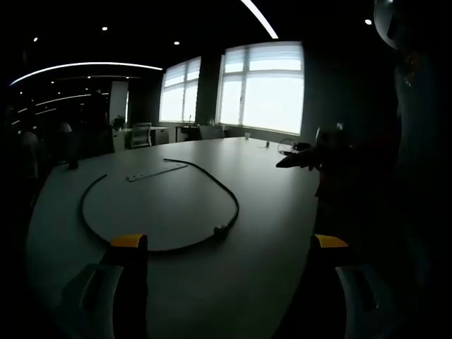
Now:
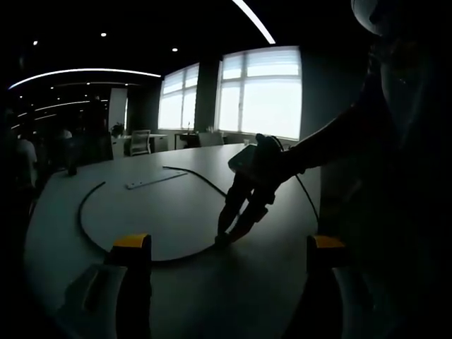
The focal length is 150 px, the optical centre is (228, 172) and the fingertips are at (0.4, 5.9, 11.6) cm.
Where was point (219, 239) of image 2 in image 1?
[218, 231]
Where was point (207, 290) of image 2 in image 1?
[203, 281]
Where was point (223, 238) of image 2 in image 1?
[221, 230]
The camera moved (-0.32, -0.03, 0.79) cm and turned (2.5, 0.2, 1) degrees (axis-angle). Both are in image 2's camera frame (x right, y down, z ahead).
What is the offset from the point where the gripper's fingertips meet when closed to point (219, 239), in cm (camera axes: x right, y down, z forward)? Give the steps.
In image 1: (218, 231)
Lens distortion: small
Corrected for the turn = (218, 231) rotated by (-2.5, -0.2, -1) degrees = (218, 239)
Parallax in x = 218 − 219 = -1 px, too small to triangulate
Depth by eye ≈ 26.1 cm
Right of the camera ≈ -1.6 cm
Down from the camera ≈ 12.7 cm
From the fingertips = (right, down, depth) − fingertips = (-1.6, 12.7, 26.1) − (0.4, 5.9, 11.6) = (-2.0, 6.8, 14.5) cm
Is that point where the fingertips would close? no
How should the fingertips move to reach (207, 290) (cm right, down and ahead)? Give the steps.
In image 1: (203, 281)
Lens distortion: too large to triangulate
Depth by eye ≈ 16.6 cm
Right of the camera ≈ -3.1 cm
Down from the camera ≈ 17.2 cm
From the fingertips = (right, down, depth) − fingertips = (-3.1, 17.2, 16.6) − (0.4, 5.9, 11.6) = (-3.5, 11.3, 5.0) cm
Is that point where the fingertips would close? no
